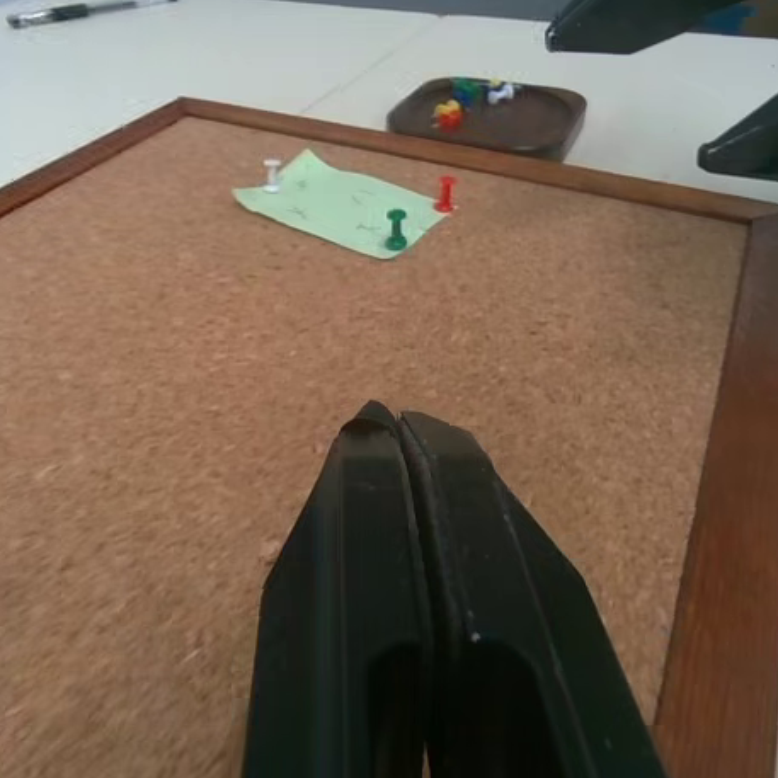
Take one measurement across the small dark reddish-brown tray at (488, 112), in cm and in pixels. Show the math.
Real size ≈ 9.2 cm
Endpoints: (406, 98), (581, 129)
Size in pixels = √((581 − 406)² + (129 − 98)²) = 178 px
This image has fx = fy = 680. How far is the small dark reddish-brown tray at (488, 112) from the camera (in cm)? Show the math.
Depth = focal length × real size ÷ size in pixels = 680 × 9.2 ÷ 178 = 35.1 cm
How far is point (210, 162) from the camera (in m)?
0.294
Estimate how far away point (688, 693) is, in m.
0.116
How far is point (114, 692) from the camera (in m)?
0.120
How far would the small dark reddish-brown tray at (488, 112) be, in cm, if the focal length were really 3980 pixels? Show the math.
Depth = focal length × real size ÷ size in pixels = 3980 × 9.2 ÷ 178 = 205.7 cm
